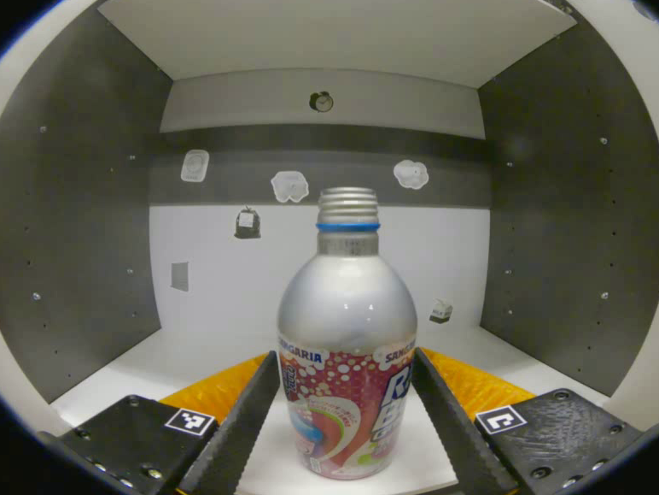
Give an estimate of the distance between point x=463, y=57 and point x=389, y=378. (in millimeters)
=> 394 mm
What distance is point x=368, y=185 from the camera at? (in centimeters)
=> 32.5 cm
